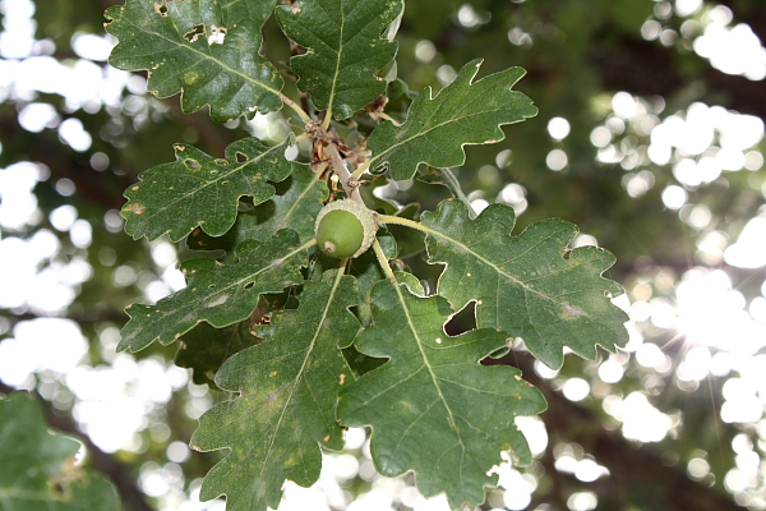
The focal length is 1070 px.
how far between the insect-damaged leaf located at [526, 280] and the green acorn located at [345, 229] -> 57 millimetres
Tell me the distance from the viewpoint to the surface at [280, 432]. -> 294 millimetres
How far does the camera sit from the green acorn located at [345, 229]? -> 291 millimetres
How far is the surface at [204, 64] from the surface at [299, 240]? -> 59 millimetres
Find the distance between the insect-damaged leaf located at [526, 280] and the camera. -> 309 millimetres
In this picture, how far from the camera is the surface at [299, 240]? -> 309 millimetres
